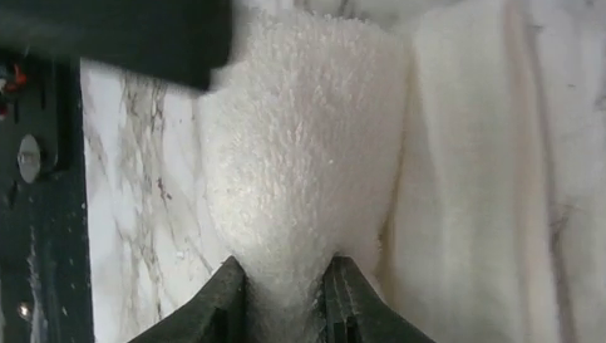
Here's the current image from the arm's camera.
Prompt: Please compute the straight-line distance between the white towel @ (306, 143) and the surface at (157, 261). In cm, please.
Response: About 15.4 cm.

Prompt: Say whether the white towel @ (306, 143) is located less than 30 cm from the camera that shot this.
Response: Yes.

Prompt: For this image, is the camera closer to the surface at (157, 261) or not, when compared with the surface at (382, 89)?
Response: No.

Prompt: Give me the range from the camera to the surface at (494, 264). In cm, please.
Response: About 13.6 cm.

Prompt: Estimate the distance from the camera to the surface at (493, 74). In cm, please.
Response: About 13.6 cm.

